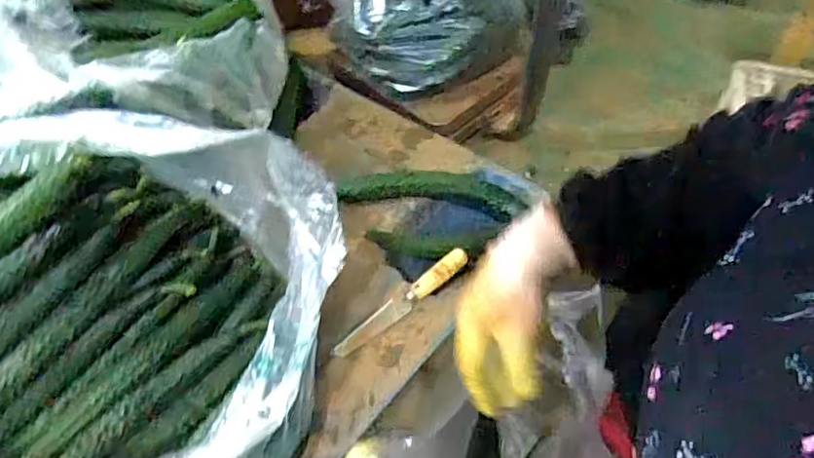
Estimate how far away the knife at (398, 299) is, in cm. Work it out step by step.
Edges: (336, 357), (465, 251)
Actual size across the view ~ 20.2 cm
Size in the image = sqrt((465 - 336)**2 + (357 - 251)**2) = 167 px
Focal length ~ 570 px
Distance from the camera = focal length * actual size / size in the image = 570 * 20.2 / 167 = 68.9 cm
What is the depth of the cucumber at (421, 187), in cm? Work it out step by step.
Edges: (341, 182), (528, 206)
Actual size across the view ~ 26.7 cm
Size in the image = sqrt((528 - 341)**2 + (206 - 182)**2) = 189 px
Distance from the camera = focal length * actual size / size in the image = 570 * 26.7 / 189 = 80.5 cm
